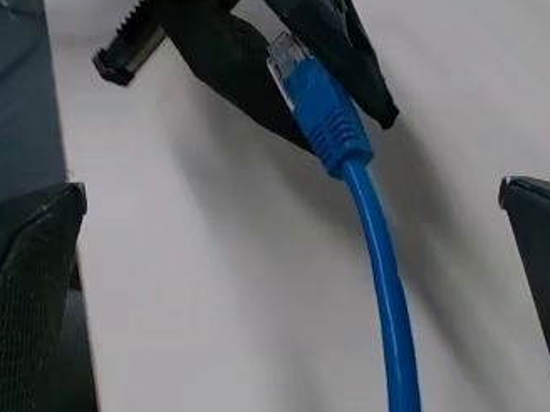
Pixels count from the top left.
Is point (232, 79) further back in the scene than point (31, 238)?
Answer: Yes
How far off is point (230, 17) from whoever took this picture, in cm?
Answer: 16.6 cm
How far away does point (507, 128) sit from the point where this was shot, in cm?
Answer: 20.8 cm
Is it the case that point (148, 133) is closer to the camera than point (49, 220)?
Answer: No
